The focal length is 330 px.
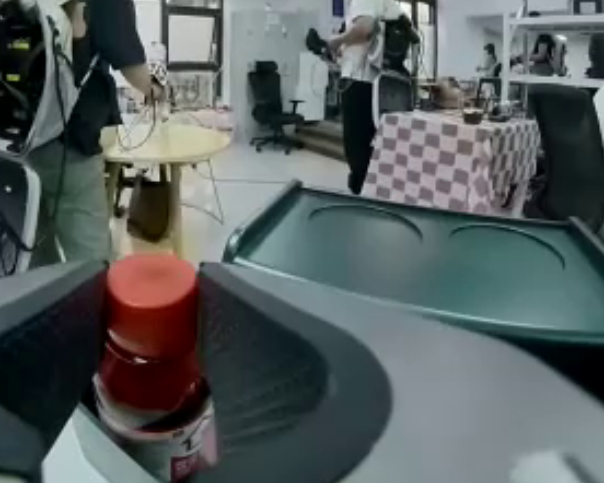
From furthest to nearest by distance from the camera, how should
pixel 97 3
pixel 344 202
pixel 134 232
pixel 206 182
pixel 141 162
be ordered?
pixel 206 182, pixel 134 232, pixel 141 162, pixel 97 3, pixel 344 202

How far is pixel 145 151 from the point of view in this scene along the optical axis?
917 mm

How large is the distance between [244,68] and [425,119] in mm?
3031

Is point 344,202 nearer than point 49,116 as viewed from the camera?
Yes

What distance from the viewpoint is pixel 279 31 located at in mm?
3936

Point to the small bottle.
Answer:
(154, 381)

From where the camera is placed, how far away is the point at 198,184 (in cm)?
265.8

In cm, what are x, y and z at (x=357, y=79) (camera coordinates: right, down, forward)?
(39.5, -94.0, 196.3)

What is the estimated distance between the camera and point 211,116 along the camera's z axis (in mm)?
4031

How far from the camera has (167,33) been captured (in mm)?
3451

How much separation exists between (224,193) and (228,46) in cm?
267.0

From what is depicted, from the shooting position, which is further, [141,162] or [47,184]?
[141,162]

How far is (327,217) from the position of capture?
10.78 inches

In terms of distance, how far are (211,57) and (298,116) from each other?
1478 mm

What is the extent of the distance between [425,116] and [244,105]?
2.940 metres

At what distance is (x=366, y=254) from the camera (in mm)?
235

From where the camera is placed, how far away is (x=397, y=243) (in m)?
0.250

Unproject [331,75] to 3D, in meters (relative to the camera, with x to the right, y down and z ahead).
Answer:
(0.575, -2.375, 4.726)
